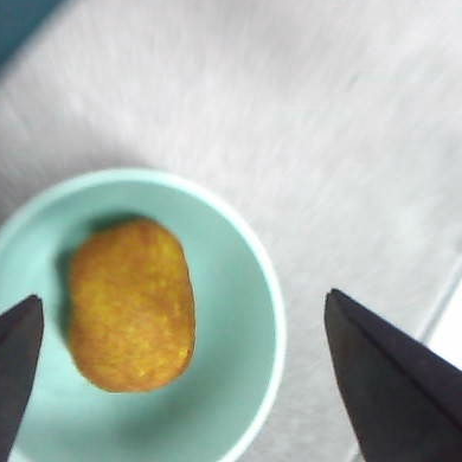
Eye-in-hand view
> Would the orange-brown fruit seen at (132, 303) be left of centre in a horizontally flipped copy of this image?
no
> Once the photo is flipped left to right, which side of the frame holds the orange-brown fruit seen at (132, 303), right or left?
right
